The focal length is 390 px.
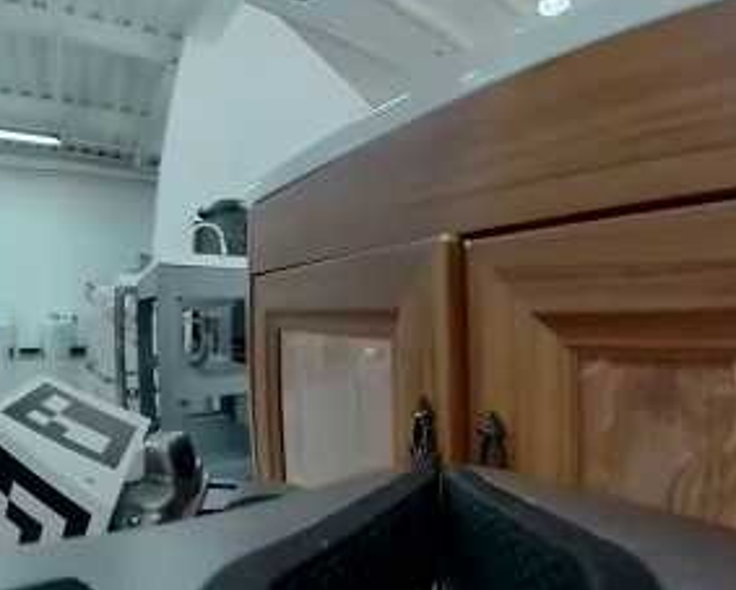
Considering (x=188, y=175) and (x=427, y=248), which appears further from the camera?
(x=188, y=175)

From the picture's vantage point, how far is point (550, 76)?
0.150 meters

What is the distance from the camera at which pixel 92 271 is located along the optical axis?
5056mm

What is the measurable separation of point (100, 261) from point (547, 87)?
6.277 metres

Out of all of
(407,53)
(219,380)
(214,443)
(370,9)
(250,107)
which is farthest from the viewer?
(407,53)

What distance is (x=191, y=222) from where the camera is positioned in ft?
9.630

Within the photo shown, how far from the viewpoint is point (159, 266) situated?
1030 mm

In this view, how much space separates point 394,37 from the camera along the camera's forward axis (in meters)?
7.441

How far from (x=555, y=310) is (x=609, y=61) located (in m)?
0.111

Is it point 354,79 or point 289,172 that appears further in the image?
point 354,79

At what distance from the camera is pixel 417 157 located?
0.222m

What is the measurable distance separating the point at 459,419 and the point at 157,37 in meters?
4.129

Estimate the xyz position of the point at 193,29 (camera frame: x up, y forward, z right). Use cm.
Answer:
(203.3, 266.2, -144.0)

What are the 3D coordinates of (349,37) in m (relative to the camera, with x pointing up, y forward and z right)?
(5.513, 7.560, -0.554)

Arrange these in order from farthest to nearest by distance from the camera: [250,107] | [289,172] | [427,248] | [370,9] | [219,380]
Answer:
[370,9] > [250,107] > [219,380] > [289,172] > [427,248]

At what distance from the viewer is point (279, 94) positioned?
3.932 m

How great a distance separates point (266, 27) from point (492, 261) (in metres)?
4.882

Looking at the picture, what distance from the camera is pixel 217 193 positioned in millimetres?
3191

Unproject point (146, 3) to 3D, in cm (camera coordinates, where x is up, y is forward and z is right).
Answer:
(229.8, 260.5, -189.4)

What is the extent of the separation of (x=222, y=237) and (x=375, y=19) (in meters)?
6.917

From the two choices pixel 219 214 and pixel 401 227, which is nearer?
pixel 401 227

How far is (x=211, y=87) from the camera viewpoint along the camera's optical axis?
293.1cm

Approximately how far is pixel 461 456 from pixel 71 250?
20.511ft
